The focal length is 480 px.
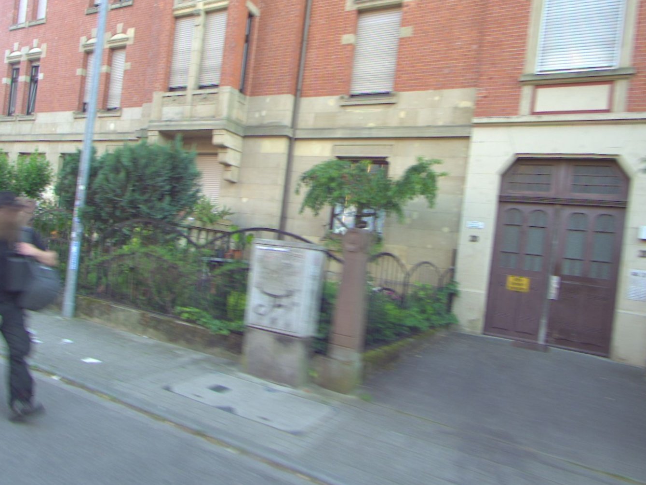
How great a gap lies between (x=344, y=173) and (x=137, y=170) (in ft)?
12.6

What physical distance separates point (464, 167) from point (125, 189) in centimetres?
726

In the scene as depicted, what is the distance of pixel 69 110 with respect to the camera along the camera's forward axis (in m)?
17.0

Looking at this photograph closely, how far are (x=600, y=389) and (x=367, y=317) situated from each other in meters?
3.68

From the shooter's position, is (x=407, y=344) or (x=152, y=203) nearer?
(x=152, y=203)

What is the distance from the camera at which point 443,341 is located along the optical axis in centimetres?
899

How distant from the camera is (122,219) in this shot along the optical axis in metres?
7.12

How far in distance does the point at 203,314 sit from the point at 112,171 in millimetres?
2859

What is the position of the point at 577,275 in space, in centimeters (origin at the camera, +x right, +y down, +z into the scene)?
(504, 64, 986)

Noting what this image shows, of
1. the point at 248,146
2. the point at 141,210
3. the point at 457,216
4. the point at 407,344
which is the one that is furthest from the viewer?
the point at 248,146

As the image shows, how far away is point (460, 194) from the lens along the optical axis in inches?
424

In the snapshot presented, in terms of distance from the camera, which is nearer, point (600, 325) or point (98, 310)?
point (98, 310)

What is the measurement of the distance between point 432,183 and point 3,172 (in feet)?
26.8

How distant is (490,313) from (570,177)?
10.1 ft

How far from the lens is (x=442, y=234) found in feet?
35.7

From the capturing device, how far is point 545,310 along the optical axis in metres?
10.0

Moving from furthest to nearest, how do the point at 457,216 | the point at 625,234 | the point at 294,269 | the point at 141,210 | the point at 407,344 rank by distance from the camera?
the point at 457,216 > the point at 625,234 > the point at 407,344 > the point at 141,210 > the point at 294,269

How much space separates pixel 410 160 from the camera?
37.2ft

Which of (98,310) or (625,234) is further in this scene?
(625,234)

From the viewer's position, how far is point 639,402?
6.47 metres

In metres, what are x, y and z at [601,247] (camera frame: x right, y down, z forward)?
(5.41, 0.10, 9.72)

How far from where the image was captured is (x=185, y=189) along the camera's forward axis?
6887 millimetres

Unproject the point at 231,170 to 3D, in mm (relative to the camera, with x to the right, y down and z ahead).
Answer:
(-2515, -1878, 12848)
